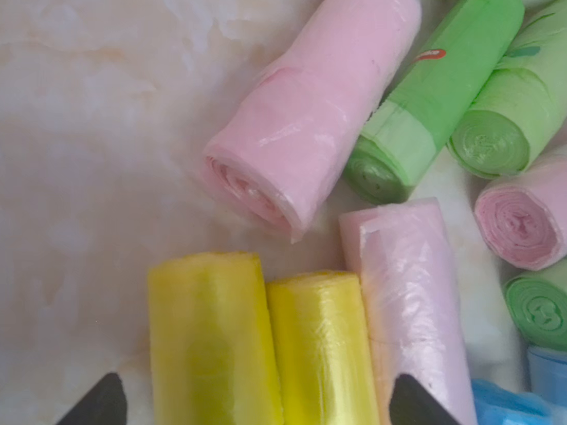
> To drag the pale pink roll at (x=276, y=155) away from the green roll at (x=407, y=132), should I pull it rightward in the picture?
no
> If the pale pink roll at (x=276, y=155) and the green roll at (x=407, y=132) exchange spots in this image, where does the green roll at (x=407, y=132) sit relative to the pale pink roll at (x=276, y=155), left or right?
left
